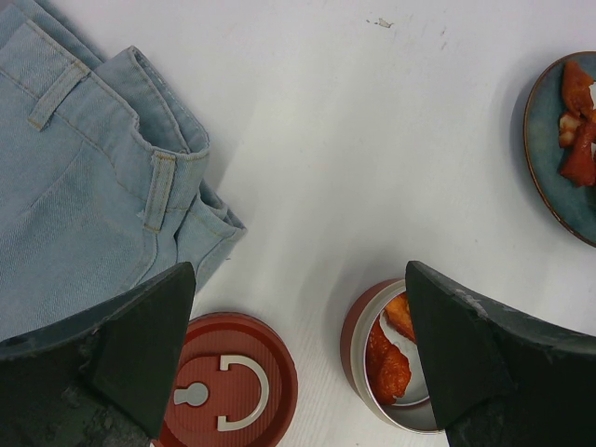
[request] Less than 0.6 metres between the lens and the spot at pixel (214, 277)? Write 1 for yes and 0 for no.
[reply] 1
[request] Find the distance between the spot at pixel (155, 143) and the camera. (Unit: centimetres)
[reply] 27.2 centimetres
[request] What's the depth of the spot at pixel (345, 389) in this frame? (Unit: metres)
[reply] 0.304 metres
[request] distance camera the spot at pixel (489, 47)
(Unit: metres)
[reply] 0.382 metres
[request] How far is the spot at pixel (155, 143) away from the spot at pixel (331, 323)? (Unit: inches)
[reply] 7.9 inches
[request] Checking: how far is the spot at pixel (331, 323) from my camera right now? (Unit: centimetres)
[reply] 30.8 centimetres
